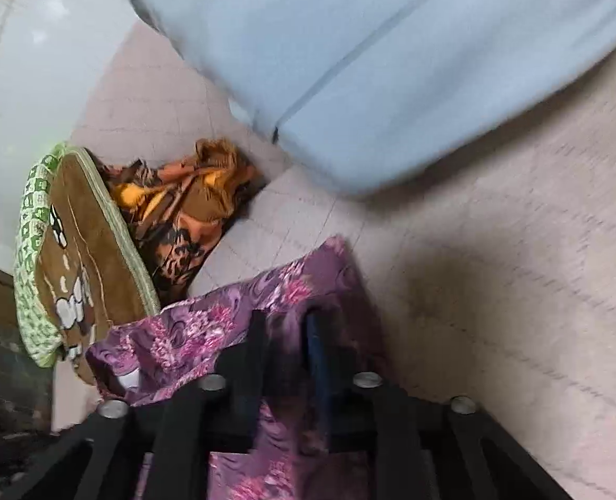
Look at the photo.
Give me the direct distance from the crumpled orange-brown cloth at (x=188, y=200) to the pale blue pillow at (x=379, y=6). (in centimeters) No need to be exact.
roughly 24 cm

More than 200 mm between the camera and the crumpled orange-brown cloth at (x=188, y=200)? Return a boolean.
true

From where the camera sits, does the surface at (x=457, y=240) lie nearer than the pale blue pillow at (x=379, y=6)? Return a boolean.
false

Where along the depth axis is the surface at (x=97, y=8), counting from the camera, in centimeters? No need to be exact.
roughly 34 cm

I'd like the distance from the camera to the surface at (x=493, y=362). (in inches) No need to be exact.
roughly 5 in

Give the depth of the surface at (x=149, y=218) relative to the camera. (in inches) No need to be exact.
roughly 11 in

